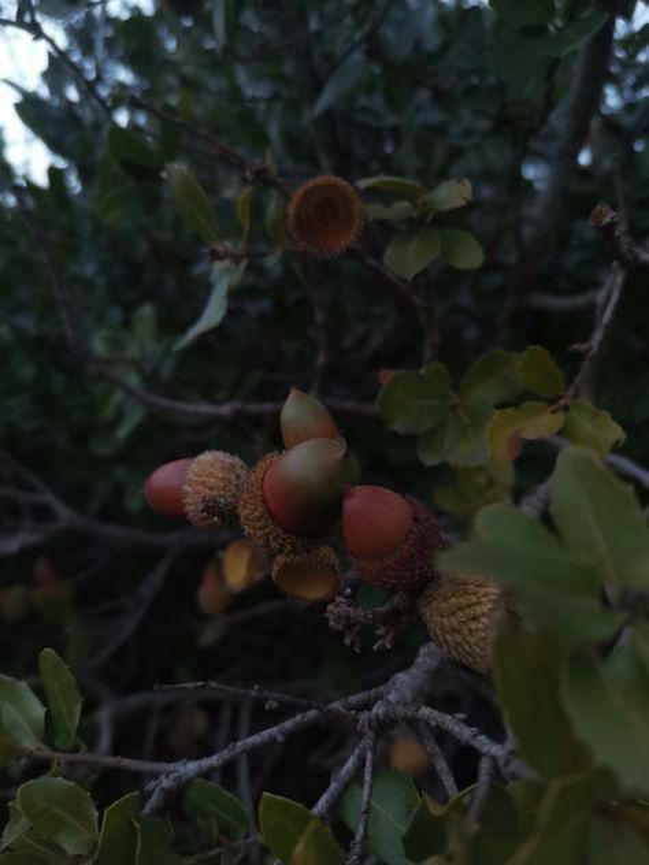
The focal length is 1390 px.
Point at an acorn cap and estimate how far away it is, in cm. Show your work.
Position in the image: (463, 617)
Edge pixels: (451, 578), (482, 672)
Apparent span = √((482 − 451)² + (672 − 578)²) = 99 px
Actual span ≈ 2.3 cm
Depth = focal length × actual span ÷ apparent span = 1390 × 2.3 ÷ 99 = 32.3 cm
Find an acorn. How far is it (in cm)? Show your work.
Position in the image: (296, 494)
Edge pixels: (251, 539), (345, 445)
Apparent span = √((345 − 251)² + (539 − 445)²) = 133 px
Actual span ≈ 3.2 cm
Depth = focal length × actual span ÷ apparent span = 1390 × 3.2 ÷ 133 = 33.4 cm
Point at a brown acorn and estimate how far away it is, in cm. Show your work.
Position in the image: (389, 538)
Edge pixels: (352, 487), (423, 582)
Apparent span = √((423 − 352)² + (582 − 487)²) = 119 px
Actual span ≈ 2.8 cm
Depth = focal length × actual span ÷ apparent span = 1390 × 2.8 ÷ 119 = 32.7 cm
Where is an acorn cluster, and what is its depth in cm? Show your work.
Position in the image: (310, 526)
Edge pixels: (175, 460), (499, 616)
Apparent span = √((499 − 175)² + (616 − 460)²) = 360 px
Actual span ≈ 8.5 cm
Depth = focal length × actual span ÷ apparent span = 1390 × 8.5 ÷ 360 = 32.8 cm
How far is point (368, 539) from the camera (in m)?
0.321
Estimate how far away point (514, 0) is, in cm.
40.0
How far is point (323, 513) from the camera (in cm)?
33.1
